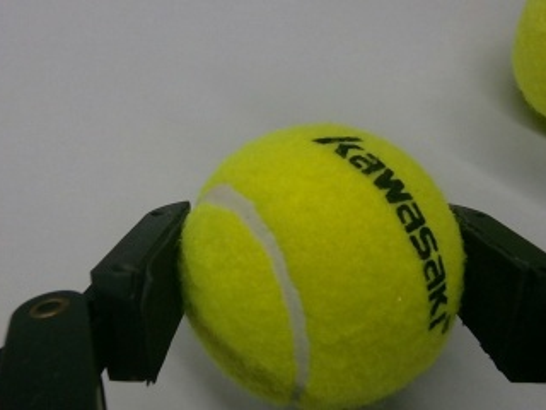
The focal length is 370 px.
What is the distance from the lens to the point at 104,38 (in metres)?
0.176

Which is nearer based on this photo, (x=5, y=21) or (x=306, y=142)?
(x=306, y=142)

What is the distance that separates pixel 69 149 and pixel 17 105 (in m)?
0.038

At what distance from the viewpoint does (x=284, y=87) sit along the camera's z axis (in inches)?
6.09

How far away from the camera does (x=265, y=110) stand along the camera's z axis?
5.95 inches

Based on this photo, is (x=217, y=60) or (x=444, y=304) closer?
(x=444, y=304)

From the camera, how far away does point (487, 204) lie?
0.127 metres

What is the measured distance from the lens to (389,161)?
0.061 meters

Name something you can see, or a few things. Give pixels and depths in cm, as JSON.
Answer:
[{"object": "yellow tennis ball", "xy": [323, 263], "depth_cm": 5.2}]

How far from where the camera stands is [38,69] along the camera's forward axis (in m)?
0.171

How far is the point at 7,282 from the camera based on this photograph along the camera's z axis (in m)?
0.131

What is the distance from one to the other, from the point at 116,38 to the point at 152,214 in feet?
0.414

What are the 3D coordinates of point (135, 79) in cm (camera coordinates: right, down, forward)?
(-6.0, -5.5, 16.4)

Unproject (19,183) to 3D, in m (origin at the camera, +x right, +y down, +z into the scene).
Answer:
(-0.099, -0.008, 0.147)

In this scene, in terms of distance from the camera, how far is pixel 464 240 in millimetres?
79

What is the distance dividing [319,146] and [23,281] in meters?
0.123

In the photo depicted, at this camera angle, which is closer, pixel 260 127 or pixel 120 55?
pixel 260 127

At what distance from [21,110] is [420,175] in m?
0.171
